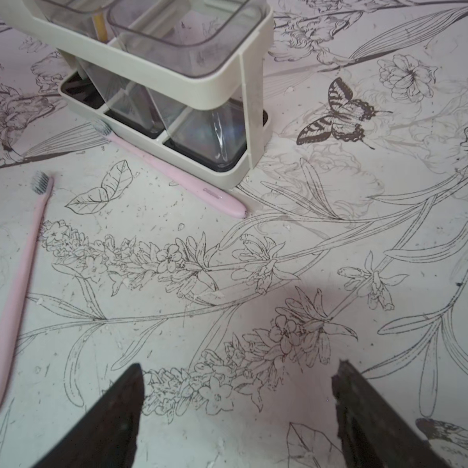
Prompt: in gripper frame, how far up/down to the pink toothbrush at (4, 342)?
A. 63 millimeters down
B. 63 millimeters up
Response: A

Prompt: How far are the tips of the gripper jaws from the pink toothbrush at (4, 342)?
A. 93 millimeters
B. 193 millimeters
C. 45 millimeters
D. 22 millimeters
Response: B

